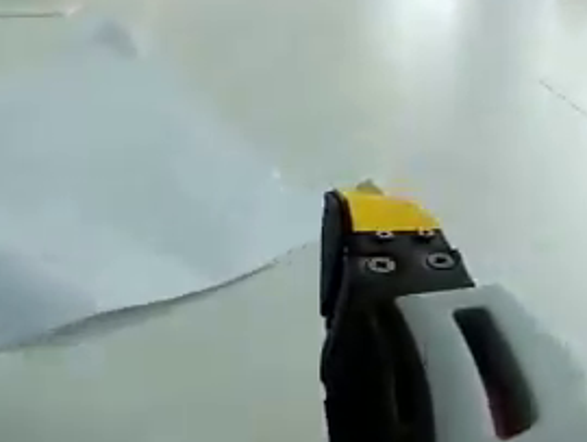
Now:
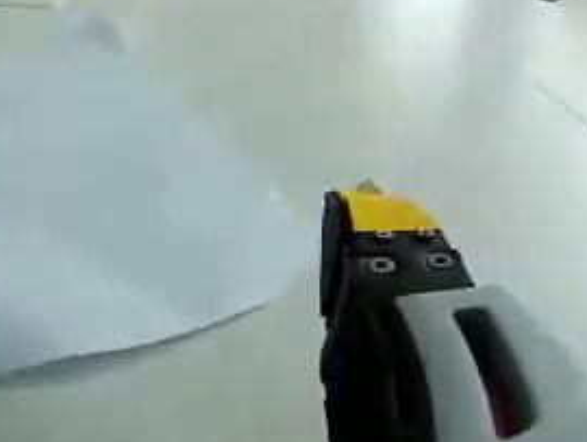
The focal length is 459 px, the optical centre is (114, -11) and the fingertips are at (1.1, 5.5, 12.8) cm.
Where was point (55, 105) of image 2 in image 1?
[73, 106]
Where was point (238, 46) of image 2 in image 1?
[240, 47]
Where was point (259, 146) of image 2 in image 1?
[263, 136]
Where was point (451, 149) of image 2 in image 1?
[450, 143]
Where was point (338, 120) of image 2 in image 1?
[338, 119]
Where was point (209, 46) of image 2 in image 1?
[214, 48]
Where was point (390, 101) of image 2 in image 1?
[389, 97]
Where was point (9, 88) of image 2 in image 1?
[29, 92]
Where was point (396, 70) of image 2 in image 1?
[396, 67]
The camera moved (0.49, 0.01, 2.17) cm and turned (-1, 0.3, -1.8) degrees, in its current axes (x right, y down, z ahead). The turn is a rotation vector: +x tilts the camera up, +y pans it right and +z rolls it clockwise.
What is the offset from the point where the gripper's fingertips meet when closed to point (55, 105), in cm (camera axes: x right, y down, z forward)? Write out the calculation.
Same point in image 1: (73, 106)
Lens distortion: small
Corrected for the turn = (73, 106) rotated by (1, -0.3, 1.8) degrees = (67, 96)
Parallax in x = 67 − 55 = 12 px
Pixels from centre = 67 − 114 = -47 px
Depth = (focal length × move right − pixels from centre × move ahead) / parallax = (459 × 0.49 − (-47) × 2.17) / 12 = (224.91 − (-101.99)) / 12 = 326.9 / 12 = 27.2 cm
Right of the camera ≈ -3.6 cm
Down from the camera ≈ 7.1 cm
From the fingertips = (right, down, depth) − fingertips = (-3.6, 7.1, 27.2) − (1.1, 5.5, 12.8) = (-4.7, 1.6, 14.4) cm
Would closing now pinch that exact spot? no
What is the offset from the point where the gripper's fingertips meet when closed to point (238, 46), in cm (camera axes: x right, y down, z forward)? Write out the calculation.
Same point in image 1: (240, 47)
Lens distortion: small
Corrected for the turn = (240, 47) rotated by (1, -0.3, 1.8) degrees = (235, 43)
Parallax in x = 235 − 238 = -3 px, too small to triangulate
Depth ≈ 36.7 cm
Right of the camera ≈ 10.2 cm
Down from the camera ≈ 4.7 cm
From the fingertips = (right, down, depth) − fingertips = (10.2, 4.7, 36.7) − (1.1, 5.5, 12.8) = (9.1, -0.8, 23.9) cm
Would closing now pinch that exact spot? no
